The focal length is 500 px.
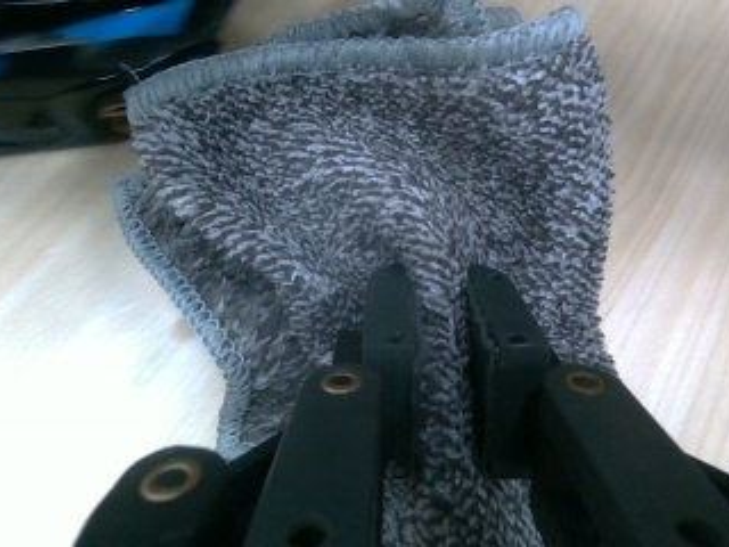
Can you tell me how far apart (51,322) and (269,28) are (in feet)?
0.337

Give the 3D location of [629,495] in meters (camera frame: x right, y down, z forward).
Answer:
(0.027, 0.022, 0.048)

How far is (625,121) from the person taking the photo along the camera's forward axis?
168 millimetres

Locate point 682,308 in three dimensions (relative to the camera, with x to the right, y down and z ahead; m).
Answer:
(0.101, 0.011, 0.151)

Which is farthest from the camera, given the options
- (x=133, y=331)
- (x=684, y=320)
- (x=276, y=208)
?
(x=684, y=320)

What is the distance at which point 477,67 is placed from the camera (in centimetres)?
8.9

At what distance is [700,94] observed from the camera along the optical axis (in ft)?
0.583

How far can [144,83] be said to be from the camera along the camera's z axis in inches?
4.11

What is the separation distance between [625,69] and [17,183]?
0.638ft

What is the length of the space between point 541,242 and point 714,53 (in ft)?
0.533

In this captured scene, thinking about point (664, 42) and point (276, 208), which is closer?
point (276, 208)

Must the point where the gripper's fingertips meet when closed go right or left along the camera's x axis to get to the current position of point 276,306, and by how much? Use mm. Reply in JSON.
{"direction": "left", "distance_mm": 31}

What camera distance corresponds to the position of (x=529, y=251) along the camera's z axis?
0.091 metres

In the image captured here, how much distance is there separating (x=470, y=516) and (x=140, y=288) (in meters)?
0.094

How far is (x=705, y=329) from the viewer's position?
15.1 centimetres

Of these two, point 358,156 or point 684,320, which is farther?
point 684,320

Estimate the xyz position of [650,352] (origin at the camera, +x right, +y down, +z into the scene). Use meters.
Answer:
(0.087, 0.024, 0.145)

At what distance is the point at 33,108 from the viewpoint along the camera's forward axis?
115mm

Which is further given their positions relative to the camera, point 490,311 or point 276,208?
point 276,208

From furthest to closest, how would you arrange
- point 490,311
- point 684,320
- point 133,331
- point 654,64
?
point 654,64, point 684,320, point 133,331, point 490,311

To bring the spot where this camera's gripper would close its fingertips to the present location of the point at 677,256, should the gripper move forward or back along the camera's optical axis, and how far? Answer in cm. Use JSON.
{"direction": "forward", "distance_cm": 4.4}

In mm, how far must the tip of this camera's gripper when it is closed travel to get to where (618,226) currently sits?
82

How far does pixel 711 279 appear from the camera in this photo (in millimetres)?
156

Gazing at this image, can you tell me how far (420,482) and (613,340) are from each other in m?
0.095

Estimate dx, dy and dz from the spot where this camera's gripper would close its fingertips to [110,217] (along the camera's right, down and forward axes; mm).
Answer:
(-79, -22, 15)

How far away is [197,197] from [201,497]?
0.192 ft

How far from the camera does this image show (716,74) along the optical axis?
18.3cm
